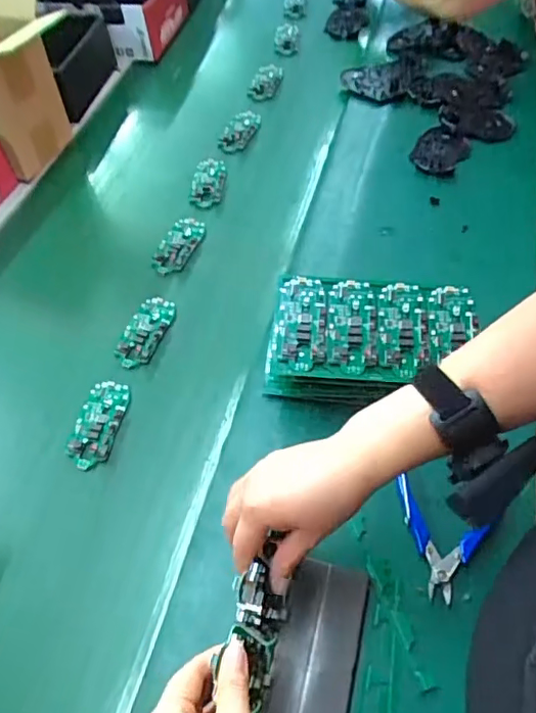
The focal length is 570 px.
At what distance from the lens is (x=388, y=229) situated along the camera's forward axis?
73.7 cm

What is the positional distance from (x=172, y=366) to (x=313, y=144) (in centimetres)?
42.0

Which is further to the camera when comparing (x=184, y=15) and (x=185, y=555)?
(x=184, y=15)

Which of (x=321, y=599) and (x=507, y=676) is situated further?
(x=321, y=599)

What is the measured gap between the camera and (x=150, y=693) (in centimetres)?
44.3

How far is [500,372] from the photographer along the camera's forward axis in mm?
351

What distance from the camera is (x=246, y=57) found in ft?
3.155

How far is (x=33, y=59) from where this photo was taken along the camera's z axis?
713 millimetres

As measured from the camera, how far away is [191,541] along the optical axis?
51.4 cm

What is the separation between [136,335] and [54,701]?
355 mm

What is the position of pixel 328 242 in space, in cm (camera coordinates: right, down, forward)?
(7.7, -14.5, 72.6)

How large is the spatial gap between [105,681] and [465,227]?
0.656m

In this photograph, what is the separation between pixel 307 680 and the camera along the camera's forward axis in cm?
44.4

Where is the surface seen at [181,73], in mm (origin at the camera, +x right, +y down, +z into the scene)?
(-151, -497, 999)

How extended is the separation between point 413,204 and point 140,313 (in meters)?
0.388

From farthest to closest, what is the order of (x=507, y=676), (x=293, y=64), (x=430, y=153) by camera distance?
(x=293, y=64)
(x=430, y=153)
(x=507, y=676)

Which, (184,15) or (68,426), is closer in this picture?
(68,426)

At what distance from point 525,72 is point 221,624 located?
3.195 ft

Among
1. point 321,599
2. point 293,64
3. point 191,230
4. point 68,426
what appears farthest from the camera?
point 293,64

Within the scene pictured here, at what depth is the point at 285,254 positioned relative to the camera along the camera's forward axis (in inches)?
29.44

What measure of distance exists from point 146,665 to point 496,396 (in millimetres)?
340

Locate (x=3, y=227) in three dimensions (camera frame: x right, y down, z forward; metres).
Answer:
(-0.342, -0.167, 0.737)

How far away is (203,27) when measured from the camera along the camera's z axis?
39.34 inches
